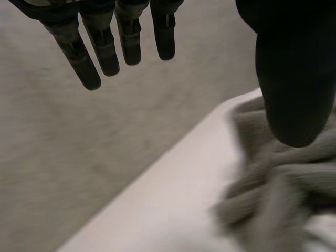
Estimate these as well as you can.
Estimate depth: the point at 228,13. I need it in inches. 42.9 in
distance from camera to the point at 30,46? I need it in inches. 22.4 in
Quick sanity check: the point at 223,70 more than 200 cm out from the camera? no
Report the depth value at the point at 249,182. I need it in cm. 34.3 cm
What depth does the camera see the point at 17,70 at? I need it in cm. 54.5 cm
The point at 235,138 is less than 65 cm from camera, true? yes
